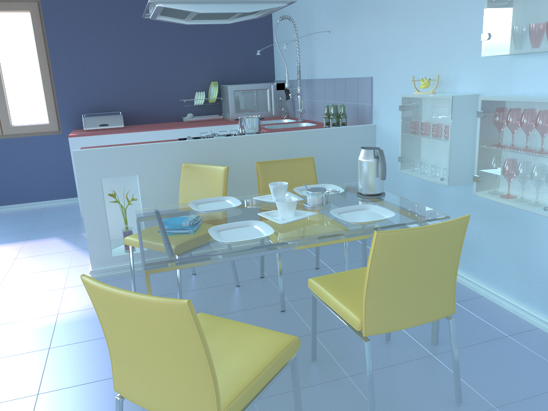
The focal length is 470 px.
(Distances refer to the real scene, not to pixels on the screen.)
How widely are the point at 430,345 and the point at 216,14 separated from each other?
237 cm

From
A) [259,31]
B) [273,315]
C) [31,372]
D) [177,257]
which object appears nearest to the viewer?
[177,257]

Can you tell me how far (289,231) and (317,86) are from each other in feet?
8.68

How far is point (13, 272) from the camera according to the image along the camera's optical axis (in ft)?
10.2

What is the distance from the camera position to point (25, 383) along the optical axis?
193 cm

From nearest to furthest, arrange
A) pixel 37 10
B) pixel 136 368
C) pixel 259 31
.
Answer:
1. pixel 136 368
2. pixel 37 10
3. pixel 259 31

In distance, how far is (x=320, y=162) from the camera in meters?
3.24

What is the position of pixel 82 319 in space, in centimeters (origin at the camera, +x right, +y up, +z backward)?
(-99, -58, -244)

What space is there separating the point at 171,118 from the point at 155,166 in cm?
223

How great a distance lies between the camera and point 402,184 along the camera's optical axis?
3.08 metres

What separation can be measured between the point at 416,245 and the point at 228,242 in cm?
62

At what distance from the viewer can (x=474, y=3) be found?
2.28 m

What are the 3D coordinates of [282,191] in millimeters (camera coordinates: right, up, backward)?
(40, 65, -2167)

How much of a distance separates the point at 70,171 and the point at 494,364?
14.0ft

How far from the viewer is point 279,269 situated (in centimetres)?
237

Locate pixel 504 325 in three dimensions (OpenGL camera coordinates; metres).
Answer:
(1.06, -0.55, -2.18)

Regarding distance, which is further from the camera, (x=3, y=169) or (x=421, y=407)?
(x=3, y=169)

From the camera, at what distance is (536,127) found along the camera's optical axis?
6.03 feet

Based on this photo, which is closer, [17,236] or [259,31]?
[17,236]

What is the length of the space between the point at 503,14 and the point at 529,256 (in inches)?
41.7

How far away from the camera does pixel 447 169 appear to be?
2383mm

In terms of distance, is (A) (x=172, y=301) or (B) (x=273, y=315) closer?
(A) (x=172, y=301)

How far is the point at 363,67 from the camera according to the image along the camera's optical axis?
337 centimetres
